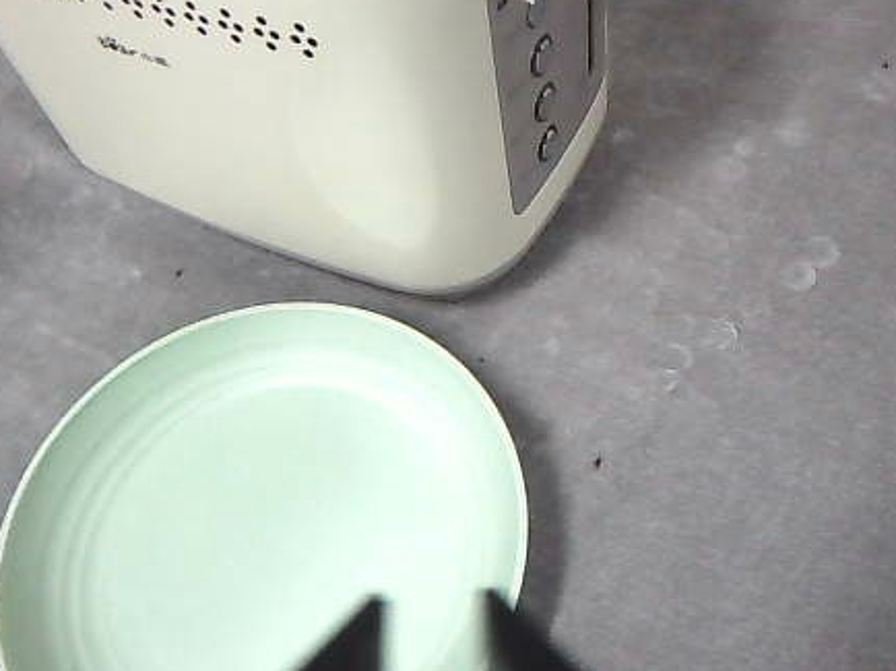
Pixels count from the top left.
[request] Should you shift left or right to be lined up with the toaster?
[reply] The side of the gripper that the toaster is on is the left.
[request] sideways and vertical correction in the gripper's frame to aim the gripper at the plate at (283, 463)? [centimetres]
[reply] In gripper coordinates, pointing the fingers straight at the plate at (283, 463) calls for a shift of 6.0 cm to the left and 8.9 cm down.
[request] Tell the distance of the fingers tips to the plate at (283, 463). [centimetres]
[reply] The distance separating the plate from the fingertips is 26.1 cm.
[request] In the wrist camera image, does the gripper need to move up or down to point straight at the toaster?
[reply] In the camera picture, the jaws need to travel toward the toaster by going up.
